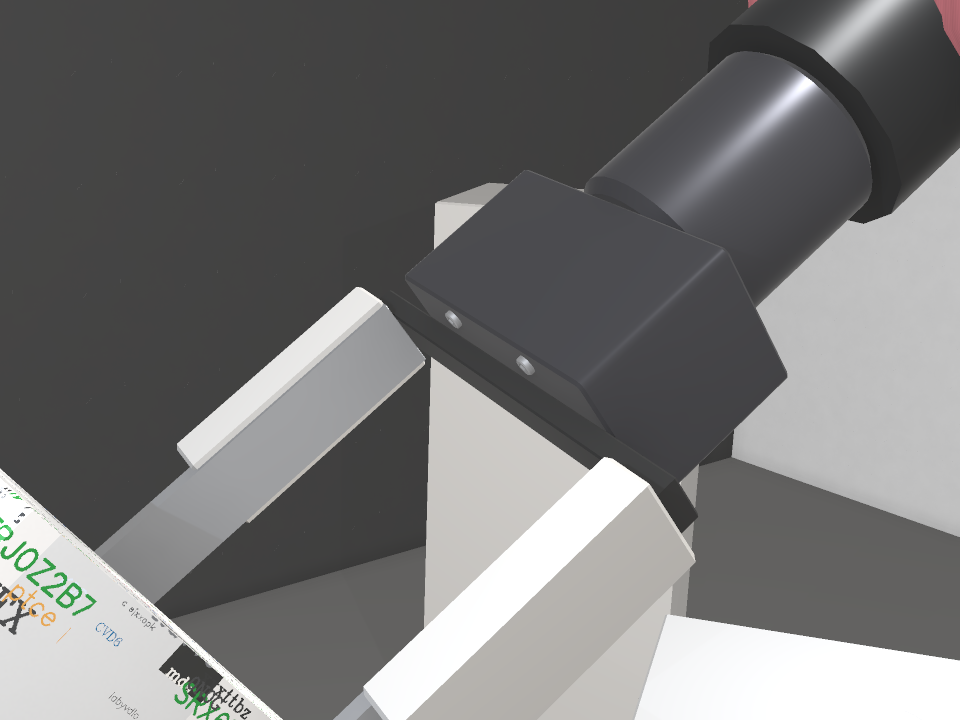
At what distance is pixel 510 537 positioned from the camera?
238.1cm

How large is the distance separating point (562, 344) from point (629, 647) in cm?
218.8

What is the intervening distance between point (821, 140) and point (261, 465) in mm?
168

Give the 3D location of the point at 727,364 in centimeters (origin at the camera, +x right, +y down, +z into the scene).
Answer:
(5.6, 0.1, 27.5)

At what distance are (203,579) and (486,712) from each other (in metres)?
2.943

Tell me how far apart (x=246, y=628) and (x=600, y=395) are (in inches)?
112.93

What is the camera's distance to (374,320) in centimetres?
33.5

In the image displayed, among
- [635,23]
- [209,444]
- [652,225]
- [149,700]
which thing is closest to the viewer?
[149,700]

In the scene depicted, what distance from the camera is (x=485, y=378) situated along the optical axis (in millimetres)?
299

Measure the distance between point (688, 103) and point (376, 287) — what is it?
2.919m

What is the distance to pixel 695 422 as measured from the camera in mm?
276

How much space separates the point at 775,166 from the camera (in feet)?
0.947

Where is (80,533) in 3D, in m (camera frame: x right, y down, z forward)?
(-0.922, 0.401, 2.814)

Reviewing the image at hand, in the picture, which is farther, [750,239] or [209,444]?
[209,444]

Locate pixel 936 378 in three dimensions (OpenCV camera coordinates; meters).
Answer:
(1.388, 0.056, 3.707)

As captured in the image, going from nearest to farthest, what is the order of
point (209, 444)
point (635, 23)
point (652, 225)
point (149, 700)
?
point (149, 700), point (652, 225), point (209, 444), point (635, 23)

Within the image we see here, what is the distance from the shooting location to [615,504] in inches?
9.41

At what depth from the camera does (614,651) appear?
93.55 inches

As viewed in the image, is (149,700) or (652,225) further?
(652,225)

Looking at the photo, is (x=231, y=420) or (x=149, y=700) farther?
(x=231, y=420)

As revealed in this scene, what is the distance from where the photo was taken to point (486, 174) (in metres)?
3.356

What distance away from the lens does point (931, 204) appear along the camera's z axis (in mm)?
3642

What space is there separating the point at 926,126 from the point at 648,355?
97 millimetres
